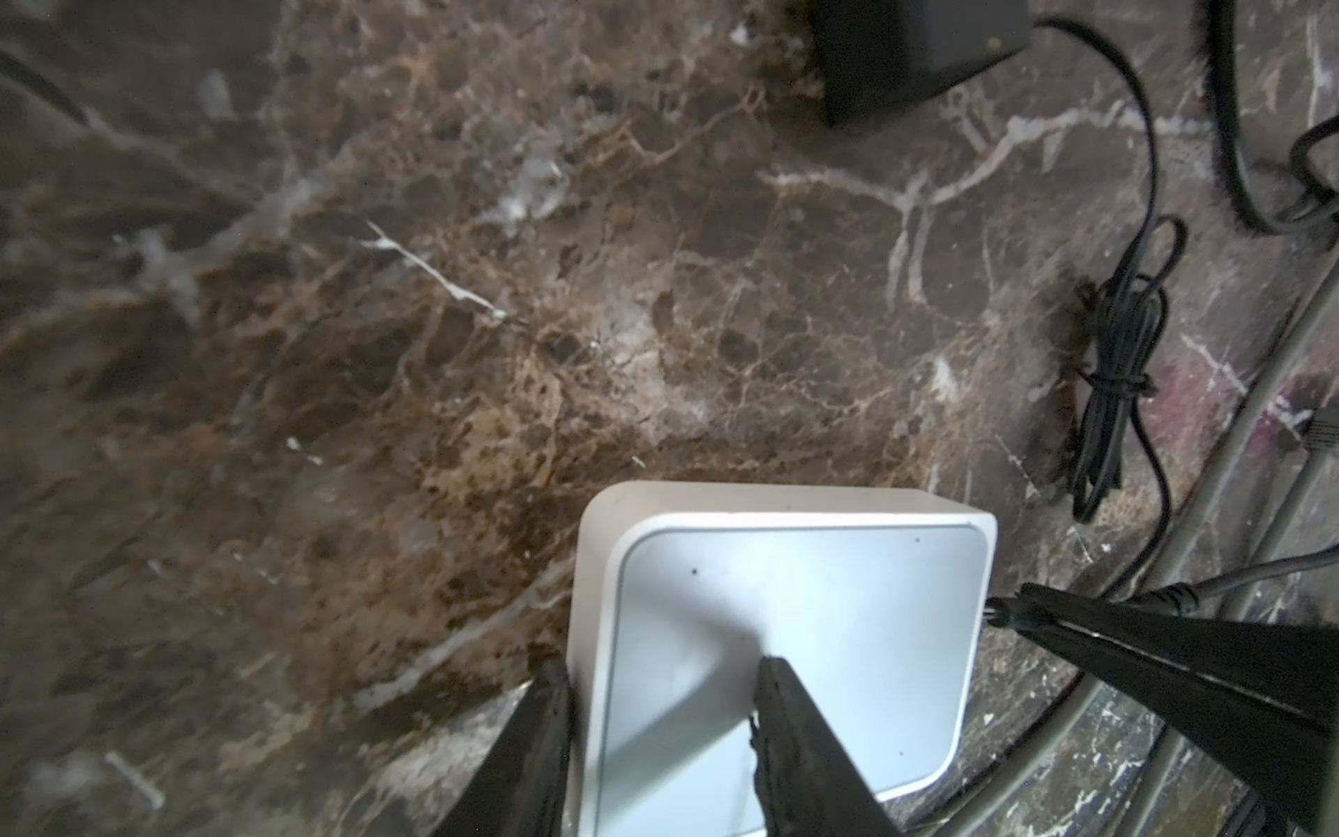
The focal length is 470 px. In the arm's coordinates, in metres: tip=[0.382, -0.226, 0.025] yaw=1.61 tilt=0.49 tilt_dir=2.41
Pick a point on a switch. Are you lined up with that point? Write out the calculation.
Switch: at (797, 616)
Where the gripper would land: (658, 689)
Offset right in the image ≈ 0.028 m
Offset up in the image ≈ 0.013 m
Image right, in the arm's axes = (cos(yaw), sin(yaw)) = (cos(1.61), sin(1.61)) = (-0.039, 0.999)
Image up, in the arm's axes = (-sin(yaw), cos(yaw)) = (-0.999, -0.039)
Move = offset right × image right + offset up × image up = 0.028 × (-0.039, 0.999) + 0.013 × (-0.999, -0.039) = (-0.014, 0.027) m
Target = tip + move = (0.382, -0.226) + (-0.014, 0.027) = (0.368, -0.199) m
Distance to move = √((-0.014)² + 0.027²) = 0.030 m
Lined up (within 0.02 m)? 0.030 ≥ 0.02, so no
